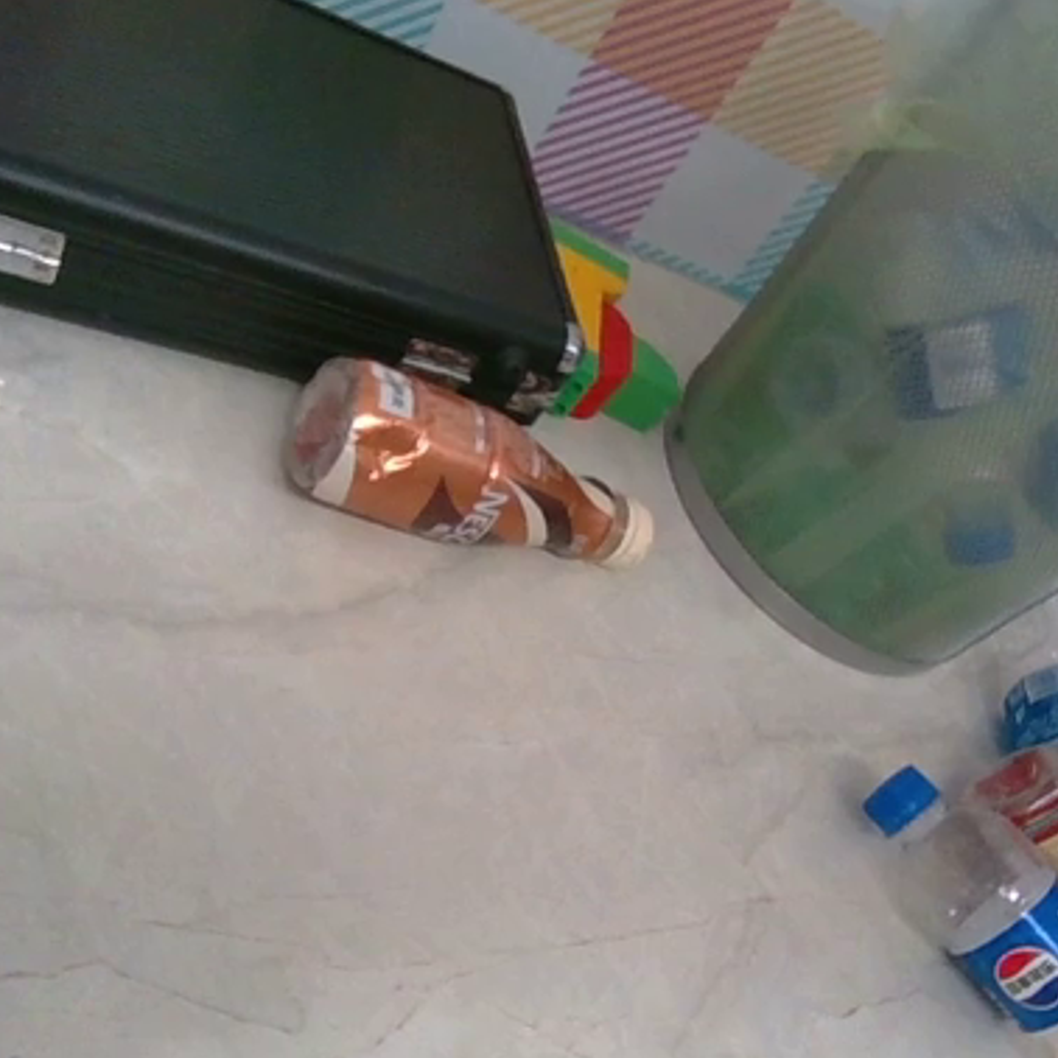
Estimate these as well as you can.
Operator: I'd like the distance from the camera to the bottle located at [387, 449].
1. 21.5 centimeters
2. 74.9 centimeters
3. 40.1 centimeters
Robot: 3
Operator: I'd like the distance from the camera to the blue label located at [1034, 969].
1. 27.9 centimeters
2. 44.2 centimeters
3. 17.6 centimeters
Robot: 2
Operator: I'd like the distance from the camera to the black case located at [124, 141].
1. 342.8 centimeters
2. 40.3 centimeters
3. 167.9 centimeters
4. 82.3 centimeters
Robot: 2
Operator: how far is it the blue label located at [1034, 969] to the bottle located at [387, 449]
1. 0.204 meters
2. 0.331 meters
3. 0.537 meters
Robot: 2
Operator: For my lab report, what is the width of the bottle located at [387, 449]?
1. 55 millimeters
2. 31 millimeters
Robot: 1
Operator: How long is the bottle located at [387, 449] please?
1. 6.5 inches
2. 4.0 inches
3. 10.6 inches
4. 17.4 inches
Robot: 1
